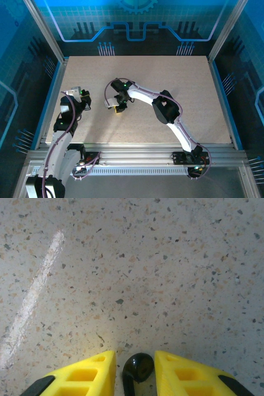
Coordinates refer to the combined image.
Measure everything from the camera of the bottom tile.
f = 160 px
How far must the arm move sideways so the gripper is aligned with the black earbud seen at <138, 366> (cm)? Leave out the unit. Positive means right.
+0.2
